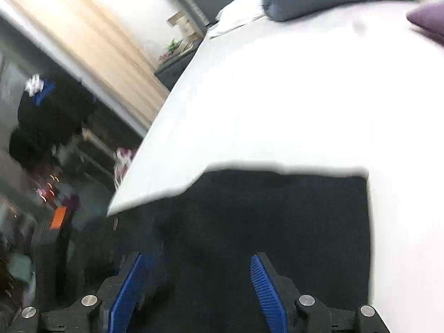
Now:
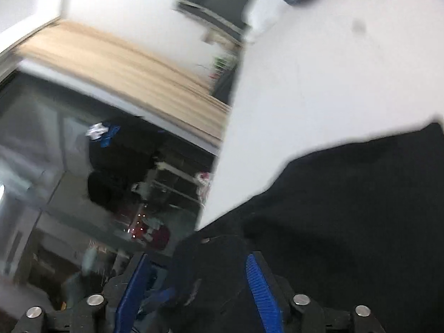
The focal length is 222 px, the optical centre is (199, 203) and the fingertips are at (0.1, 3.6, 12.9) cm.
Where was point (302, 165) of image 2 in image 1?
[217, 179]
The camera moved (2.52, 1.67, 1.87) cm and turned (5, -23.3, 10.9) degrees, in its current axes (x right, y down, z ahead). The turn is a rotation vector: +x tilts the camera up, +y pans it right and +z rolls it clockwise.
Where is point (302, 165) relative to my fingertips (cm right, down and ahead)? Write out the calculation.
Same point in image 1: (217, 179)
Lens distortion: too large to triangulate
Estimated depth: about 24.2 cm
Right of the camera: about 12.3 cm
Down from the camera: about -4.5 cm
Offset = (right, down, depth) - fingertips = (12.3, -4.5, 24.2) - (0.1, 3.6, 12.9) = (12.2, -8.1, 11.3) cm
Would the fingertips close on that exact spot? no
